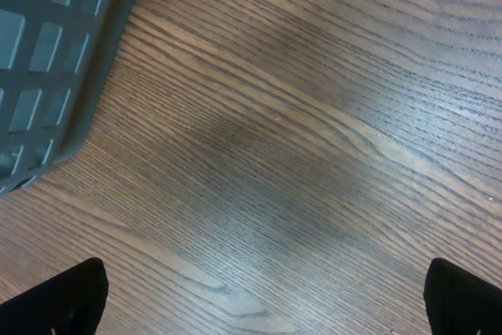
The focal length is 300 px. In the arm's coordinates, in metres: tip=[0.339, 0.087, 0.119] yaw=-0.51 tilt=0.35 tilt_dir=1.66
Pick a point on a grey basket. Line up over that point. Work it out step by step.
Grey basket: pixel (9, 147)
Spot straight below the gripper: (295, 185)
Gap right in the picture ≈ -0.161 m
Gap up in the picture ≈ 0.030 m
Picture right, in the arm's axes = (cos(yaw), sin(yaw)) = (cos(-0.51), sin(-0.51)) = (0.873, -0.488)
Picture up, in the arm's axes = (-sin(yaw), cos(yaw)) = (0.488, 0.873)
Move = gap right * picture right + gap up * picture up = -0.161 * (0.873, -0.488) + 0.030 * (0.488, 0.873) = (-0.126, 0.105) m
Target = tip + move = (0.339, 0.087) + (-0.126, 0.105) = (0.213, 0.192) m
Distance to move = sqrt((-0.126)^2 + 0.105^2) = 0.164 m
Already lined up (within 0.02 m)? 0.164 >= 0.02, so no
